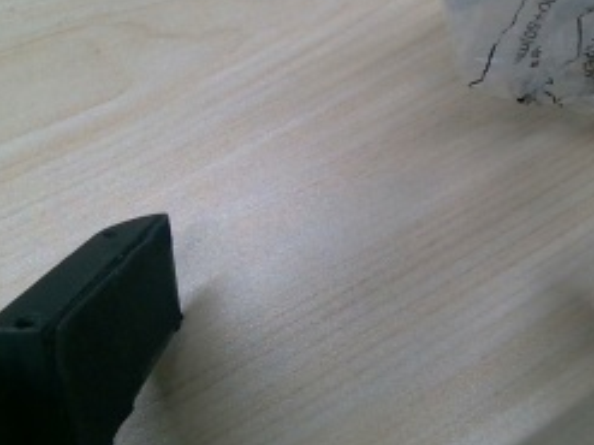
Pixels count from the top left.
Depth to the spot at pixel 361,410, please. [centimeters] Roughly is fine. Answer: 9 cm
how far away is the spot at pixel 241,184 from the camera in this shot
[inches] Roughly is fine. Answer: 5 in
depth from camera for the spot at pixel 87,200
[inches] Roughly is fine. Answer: 5 in
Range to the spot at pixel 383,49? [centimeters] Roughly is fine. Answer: 13 cm
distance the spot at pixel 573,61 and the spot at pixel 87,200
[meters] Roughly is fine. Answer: 0.11 m
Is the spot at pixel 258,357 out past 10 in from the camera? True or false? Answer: False
